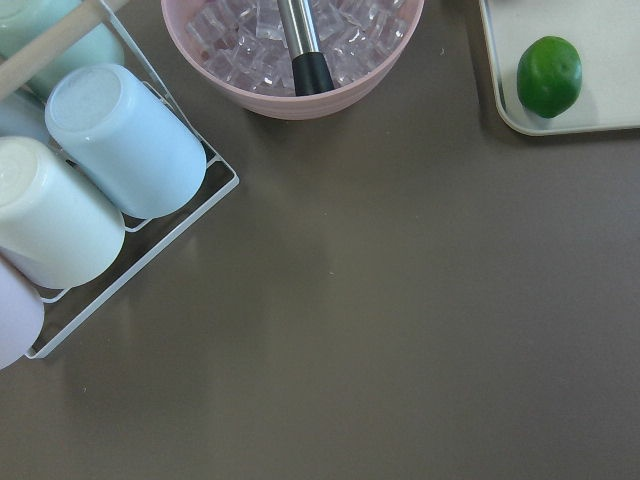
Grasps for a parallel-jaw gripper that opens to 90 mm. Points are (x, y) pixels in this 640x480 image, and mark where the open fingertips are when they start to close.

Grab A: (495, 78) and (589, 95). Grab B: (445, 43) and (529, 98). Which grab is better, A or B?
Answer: A

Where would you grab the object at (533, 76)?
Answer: [[531, 40], [550, 130]]

